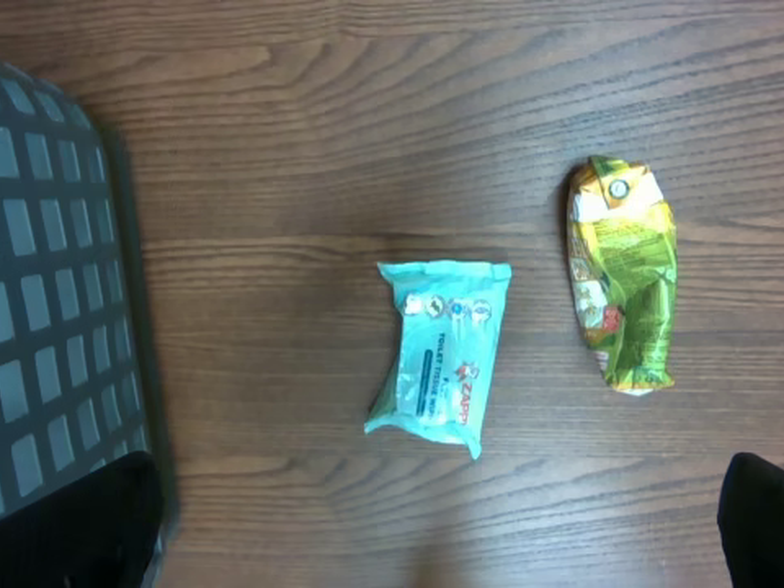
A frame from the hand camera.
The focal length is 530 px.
1. If x-coordinates increased from the right edge toward the left edge, would the teal packet seen at (449,293) have a higher x-coordinate than the green packet seen at (619,214)?
A: yes B: no
A
2. If the camera were level and pointing due north, would the green packet seen at (619,214) be toward the west or east?
A: east B: west
A
